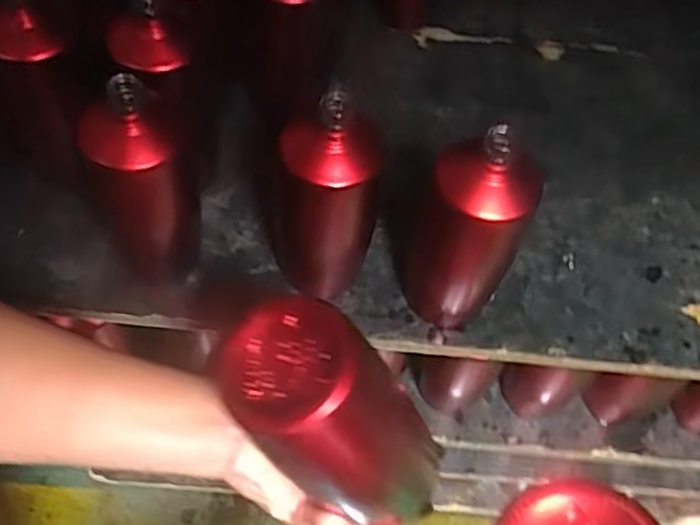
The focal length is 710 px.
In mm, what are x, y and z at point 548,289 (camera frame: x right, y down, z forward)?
(188, 26, 669)

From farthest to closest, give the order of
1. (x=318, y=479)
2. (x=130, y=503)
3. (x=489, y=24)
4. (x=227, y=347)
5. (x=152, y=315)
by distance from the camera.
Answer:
(x=130, y=503), (x=489, y=24), (x=152, y=315), (x=318, y=479), (x=227, y=347)

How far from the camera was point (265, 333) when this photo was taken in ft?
1.153

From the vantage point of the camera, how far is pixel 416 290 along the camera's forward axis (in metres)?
0.638

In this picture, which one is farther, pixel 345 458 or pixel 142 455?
pixel 142 455

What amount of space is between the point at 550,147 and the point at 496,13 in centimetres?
20.6

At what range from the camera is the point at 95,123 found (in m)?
0.490

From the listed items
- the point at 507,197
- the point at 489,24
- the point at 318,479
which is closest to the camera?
the point at 318,479

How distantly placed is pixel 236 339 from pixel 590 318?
41.7 cm

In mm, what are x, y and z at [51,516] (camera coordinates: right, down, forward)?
(-526, 449, 1241)

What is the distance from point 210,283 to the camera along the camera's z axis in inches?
25.20

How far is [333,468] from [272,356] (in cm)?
7.8

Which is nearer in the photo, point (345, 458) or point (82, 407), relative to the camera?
point (345, 458)

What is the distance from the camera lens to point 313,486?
398 mm

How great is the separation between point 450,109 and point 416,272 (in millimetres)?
237

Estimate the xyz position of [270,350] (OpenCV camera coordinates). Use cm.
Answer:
(-3.9, 4.4, 34.9)

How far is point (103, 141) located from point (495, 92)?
0.473 m

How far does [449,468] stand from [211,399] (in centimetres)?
64.6

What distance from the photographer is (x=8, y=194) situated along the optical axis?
2.169 feet

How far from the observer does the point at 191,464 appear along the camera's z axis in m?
0.444

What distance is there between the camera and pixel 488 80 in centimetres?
80.7

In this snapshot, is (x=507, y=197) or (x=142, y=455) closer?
(x=142, y=455)

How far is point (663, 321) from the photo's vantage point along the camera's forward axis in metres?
0.661
